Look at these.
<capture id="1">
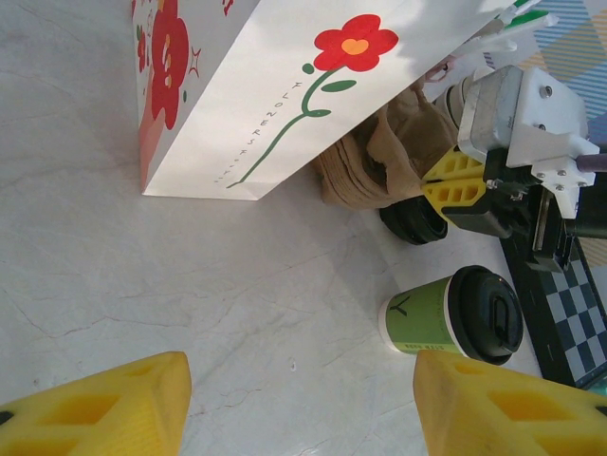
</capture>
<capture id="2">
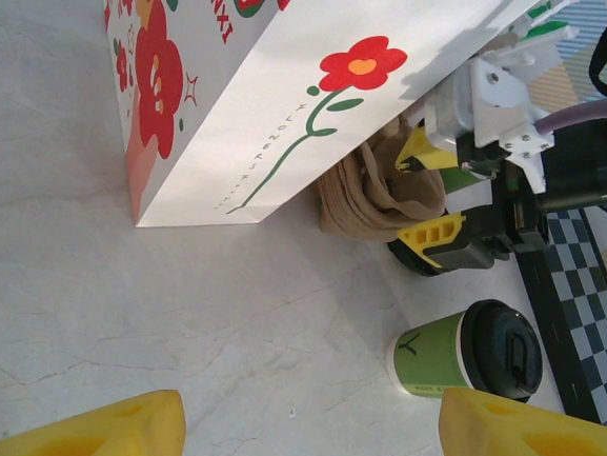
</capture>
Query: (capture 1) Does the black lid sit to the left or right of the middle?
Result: right
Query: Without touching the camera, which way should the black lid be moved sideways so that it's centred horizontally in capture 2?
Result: left
